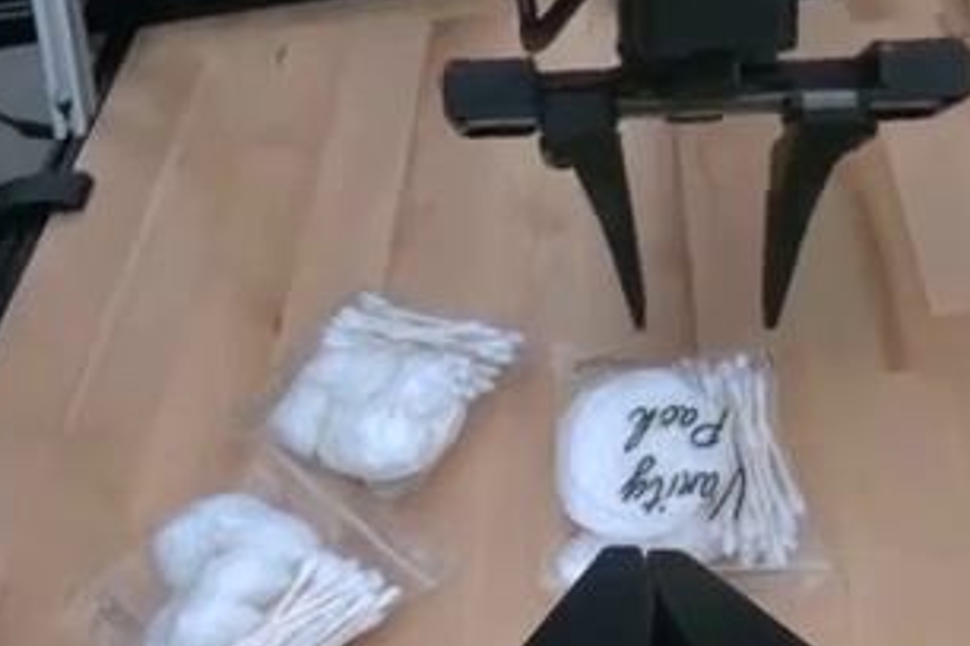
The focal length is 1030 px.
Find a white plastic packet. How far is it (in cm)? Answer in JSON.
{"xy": [369, 406], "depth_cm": 39.3}
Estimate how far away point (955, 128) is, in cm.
46.9
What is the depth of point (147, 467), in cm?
42.2
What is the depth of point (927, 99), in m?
0.342
